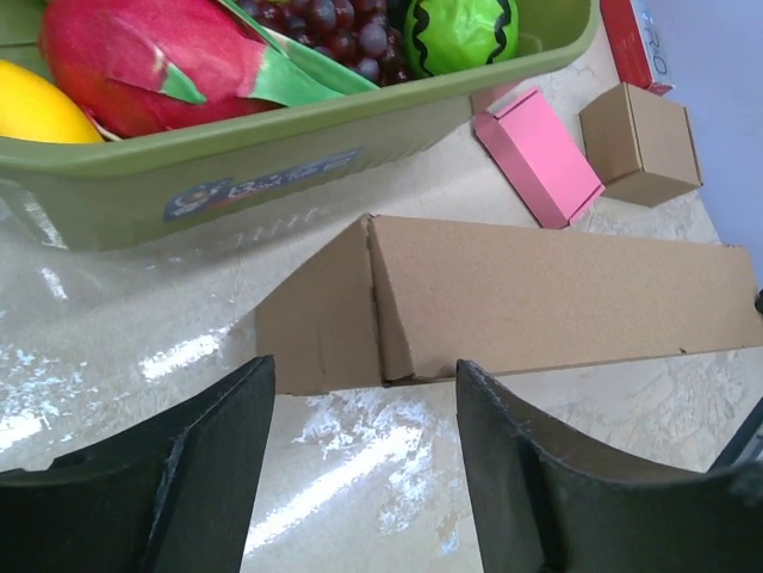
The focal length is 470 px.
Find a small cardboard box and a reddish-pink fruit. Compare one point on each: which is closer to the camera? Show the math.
Small cardboard box: at (637, 131), depth ≈ 47.6 cm
Reddish-pink fruit: at (112, 53), depth ≈ 21.0 cm
Comparison: 21.0 < 47.6
Closer to the camera: reddish-pink fruit
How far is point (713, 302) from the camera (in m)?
0.240
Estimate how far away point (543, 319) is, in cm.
18.6
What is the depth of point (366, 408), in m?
0.338
